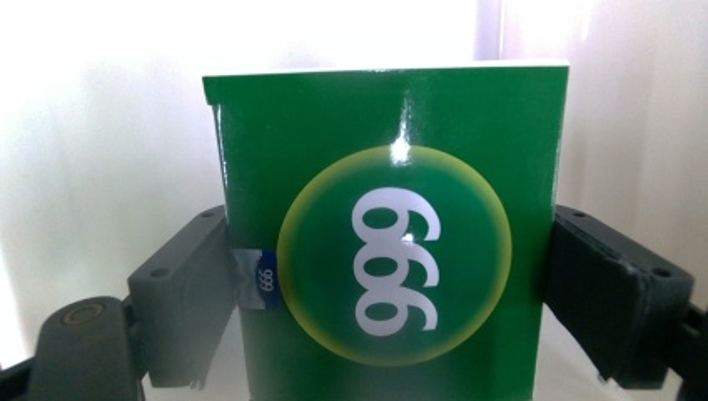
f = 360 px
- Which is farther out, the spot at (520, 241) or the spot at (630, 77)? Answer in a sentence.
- The spot at (630, 77) is further.
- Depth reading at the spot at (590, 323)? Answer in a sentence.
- It's about 0.073 meters away.
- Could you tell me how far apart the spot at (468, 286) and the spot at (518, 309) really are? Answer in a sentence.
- My estimate is 0.015 meters.
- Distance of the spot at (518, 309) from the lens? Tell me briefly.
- 0.085 meters from the camera.
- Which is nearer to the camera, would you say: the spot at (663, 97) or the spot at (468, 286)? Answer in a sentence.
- That's the spot at (468, 286).
